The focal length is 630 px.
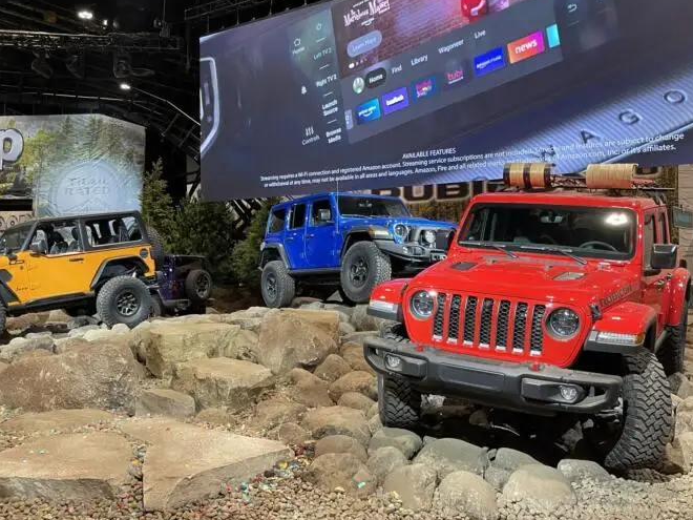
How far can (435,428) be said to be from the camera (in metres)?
4.29

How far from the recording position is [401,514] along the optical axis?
3.14 m

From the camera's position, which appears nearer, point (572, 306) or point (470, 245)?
point (572, 306)

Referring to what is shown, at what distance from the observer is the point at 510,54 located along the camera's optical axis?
307 inches

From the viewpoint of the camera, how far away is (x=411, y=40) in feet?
27.9

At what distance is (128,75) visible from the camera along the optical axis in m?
11.4

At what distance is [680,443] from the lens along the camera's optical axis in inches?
160

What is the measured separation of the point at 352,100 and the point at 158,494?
698 cm

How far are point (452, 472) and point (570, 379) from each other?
822mm

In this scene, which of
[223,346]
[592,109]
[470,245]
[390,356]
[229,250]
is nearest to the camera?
[390,356]

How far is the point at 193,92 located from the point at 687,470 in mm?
15760

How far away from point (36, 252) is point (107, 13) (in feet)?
24.5

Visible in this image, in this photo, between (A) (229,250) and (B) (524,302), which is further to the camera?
(A) (229,250)

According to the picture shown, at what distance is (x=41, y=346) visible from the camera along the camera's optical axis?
6.45 meters

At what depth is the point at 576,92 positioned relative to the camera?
24.3 ft

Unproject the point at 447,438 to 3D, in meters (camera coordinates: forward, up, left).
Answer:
(3.89, -1.08, -0.61)

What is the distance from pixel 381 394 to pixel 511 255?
1.24 m

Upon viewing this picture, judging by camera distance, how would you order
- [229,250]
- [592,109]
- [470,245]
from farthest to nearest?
1. [229,250]
2. [592,109]
3. [470,245]

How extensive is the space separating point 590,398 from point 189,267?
8202mm

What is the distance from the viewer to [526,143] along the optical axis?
7.72m

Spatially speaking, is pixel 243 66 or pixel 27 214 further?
pixel 27 214

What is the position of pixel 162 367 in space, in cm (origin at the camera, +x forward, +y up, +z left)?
(563, -97, 168)

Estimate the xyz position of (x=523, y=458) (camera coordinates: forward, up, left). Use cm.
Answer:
(363, -111, -99)
